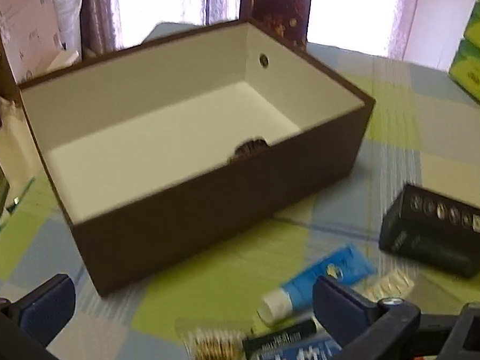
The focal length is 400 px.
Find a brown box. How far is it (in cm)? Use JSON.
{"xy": [224, 209], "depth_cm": 38.2}
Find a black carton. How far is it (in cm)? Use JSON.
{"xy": [437, 236], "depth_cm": 34.4}
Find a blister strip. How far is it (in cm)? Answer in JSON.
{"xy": [389, 284], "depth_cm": 33.0}
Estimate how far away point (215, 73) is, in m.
0.589
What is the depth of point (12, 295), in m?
0.373
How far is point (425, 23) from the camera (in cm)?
118.2
